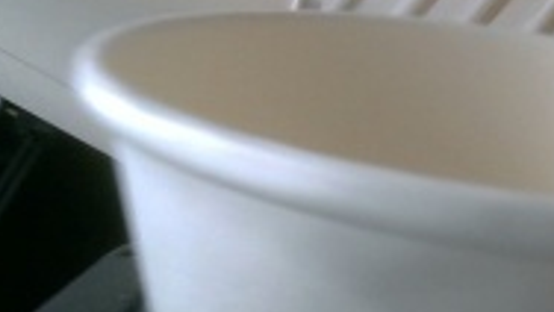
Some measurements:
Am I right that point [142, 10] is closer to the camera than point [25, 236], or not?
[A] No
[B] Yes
[B]
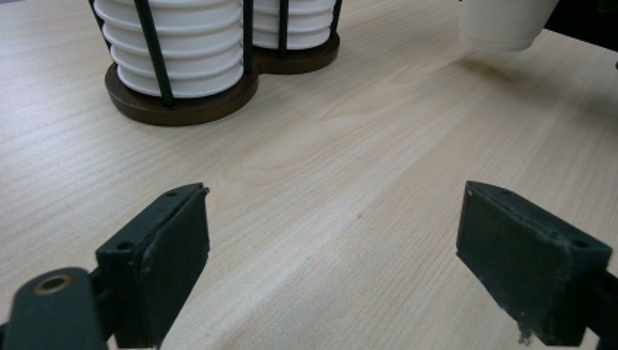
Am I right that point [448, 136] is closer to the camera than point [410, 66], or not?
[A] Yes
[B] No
[A]
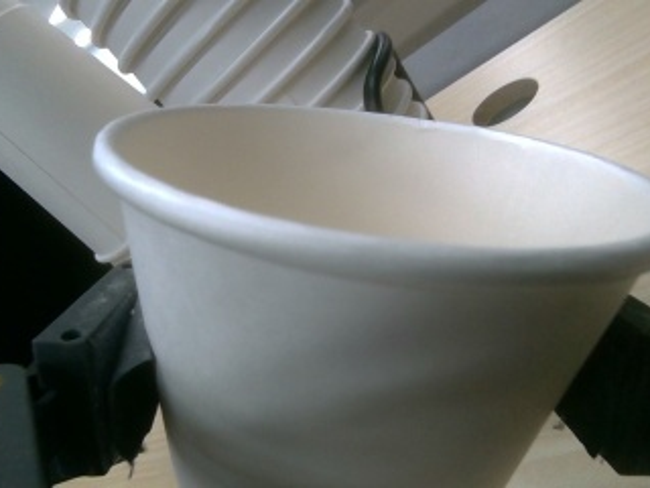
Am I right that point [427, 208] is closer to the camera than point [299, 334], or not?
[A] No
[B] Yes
[A]
